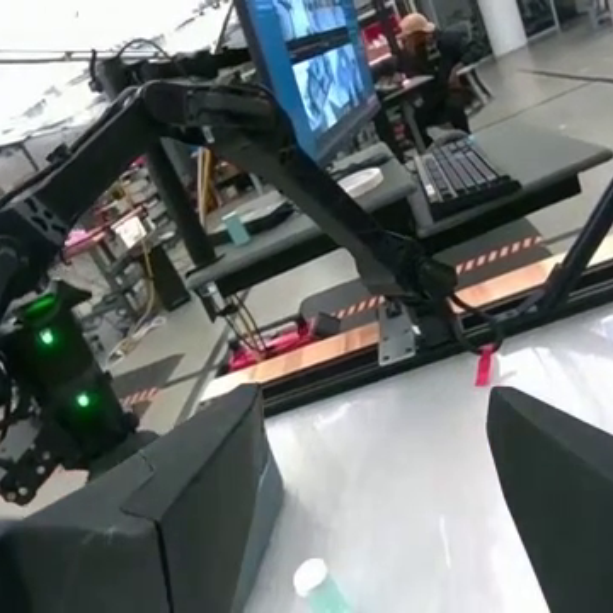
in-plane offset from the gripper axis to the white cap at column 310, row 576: Left 0.02 meters / down 0.26 meters.
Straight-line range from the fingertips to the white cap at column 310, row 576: 0.34 meters.
